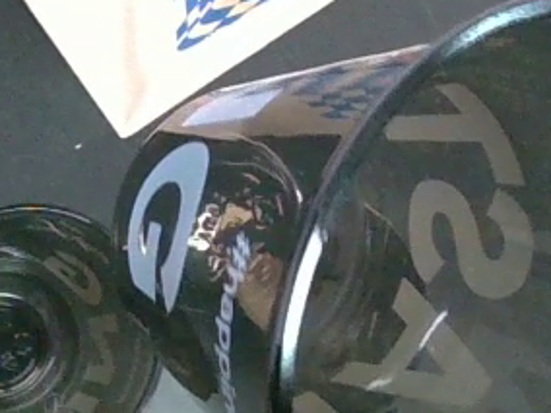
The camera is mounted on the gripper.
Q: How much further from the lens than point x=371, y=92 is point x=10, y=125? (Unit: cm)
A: 25.4 centimeters
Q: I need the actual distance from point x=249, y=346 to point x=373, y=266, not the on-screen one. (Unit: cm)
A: 6.7 centimeters
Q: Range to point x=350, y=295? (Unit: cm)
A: 15.4 centimeters
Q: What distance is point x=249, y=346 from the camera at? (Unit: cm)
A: 9.0 centimeters
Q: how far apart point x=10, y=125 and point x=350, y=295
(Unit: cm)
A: 24.0 centimeters
